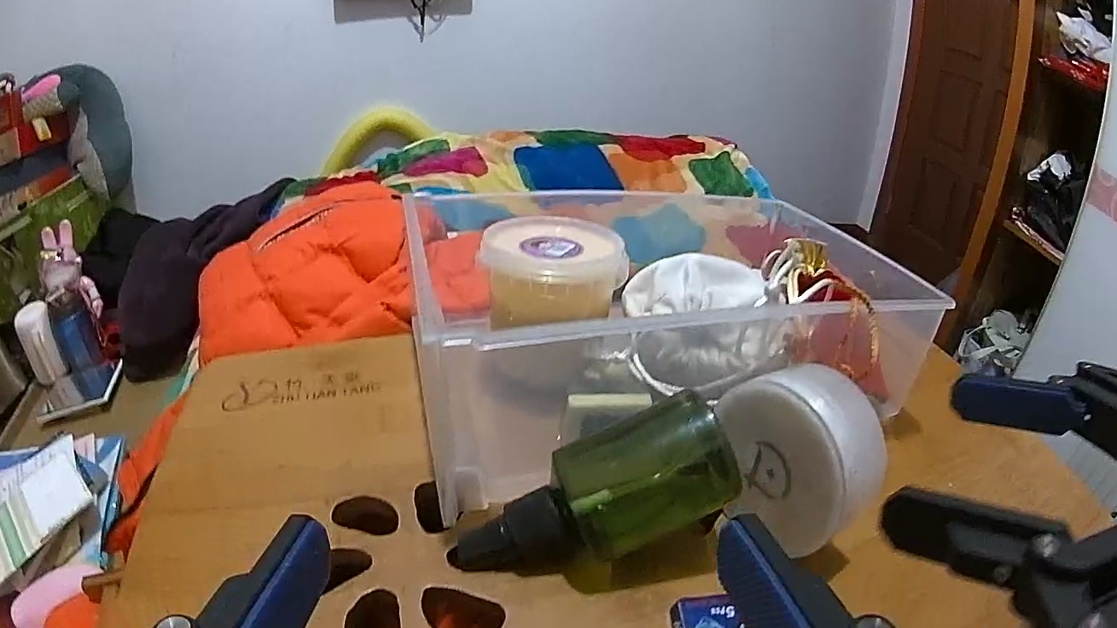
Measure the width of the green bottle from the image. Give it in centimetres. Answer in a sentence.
I'd say 3.9 cm.

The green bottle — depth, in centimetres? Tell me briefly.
Somewhere near 15.1 cm.

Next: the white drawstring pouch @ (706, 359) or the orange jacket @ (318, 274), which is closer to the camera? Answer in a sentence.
It looks like the white drawstring pouch is nearer.

